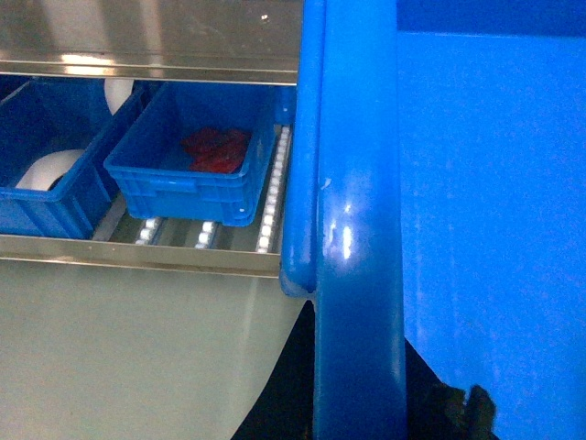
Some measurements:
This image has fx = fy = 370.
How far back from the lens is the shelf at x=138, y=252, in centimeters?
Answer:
Around 82.7 centimeters.
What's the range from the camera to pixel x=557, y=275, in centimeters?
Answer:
It's roughly 22.5 centimeters from the lens.
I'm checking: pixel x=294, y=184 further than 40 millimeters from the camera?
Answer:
yes
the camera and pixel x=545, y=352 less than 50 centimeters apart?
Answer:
yes
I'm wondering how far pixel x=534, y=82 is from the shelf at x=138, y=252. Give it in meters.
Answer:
I get 0.792 meters.
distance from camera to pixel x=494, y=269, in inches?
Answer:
Pixel x=494, y=269 sits about 8.8 inches away.
